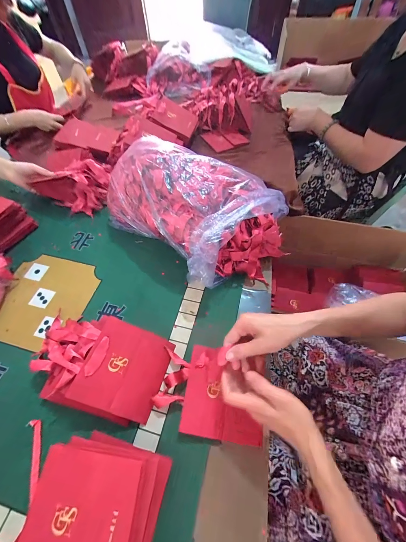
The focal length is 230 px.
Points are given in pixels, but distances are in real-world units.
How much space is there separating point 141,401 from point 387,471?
339mm

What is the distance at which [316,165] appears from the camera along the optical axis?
0.812 m

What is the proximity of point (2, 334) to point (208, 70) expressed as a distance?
124.6 centimetres

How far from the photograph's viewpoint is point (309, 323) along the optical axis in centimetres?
33.6

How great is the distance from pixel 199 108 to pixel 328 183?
53.5 cm

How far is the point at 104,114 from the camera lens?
979 millimetres

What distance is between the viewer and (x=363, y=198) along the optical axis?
0.824 meters

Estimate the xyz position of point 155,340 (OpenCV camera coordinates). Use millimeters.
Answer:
(-91, 132, 438)

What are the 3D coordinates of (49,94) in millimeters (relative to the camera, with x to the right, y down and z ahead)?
(-660, -760, 992)

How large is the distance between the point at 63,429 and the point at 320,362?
1.634 ft

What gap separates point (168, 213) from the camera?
46.8 centimetres

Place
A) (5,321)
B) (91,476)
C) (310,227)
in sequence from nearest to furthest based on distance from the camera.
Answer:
(91,476), (5,321), (310,227)

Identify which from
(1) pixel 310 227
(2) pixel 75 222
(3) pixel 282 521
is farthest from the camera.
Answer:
(1) pixel 310 227

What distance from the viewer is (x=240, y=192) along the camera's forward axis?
1.560 ft

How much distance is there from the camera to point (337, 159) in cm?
77.7

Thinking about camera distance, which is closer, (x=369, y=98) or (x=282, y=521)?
(x=282, y=521)

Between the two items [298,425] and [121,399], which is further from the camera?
[121,399]

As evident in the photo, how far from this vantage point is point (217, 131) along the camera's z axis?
84.3cm

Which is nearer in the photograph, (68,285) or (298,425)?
(298,425)

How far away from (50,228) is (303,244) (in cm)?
82.4

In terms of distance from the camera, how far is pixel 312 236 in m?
0.821

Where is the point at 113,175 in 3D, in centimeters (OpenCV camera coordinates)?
(-22.3, -23.7, 57.4)

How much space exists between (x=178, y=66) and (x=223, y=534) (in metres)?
1.484
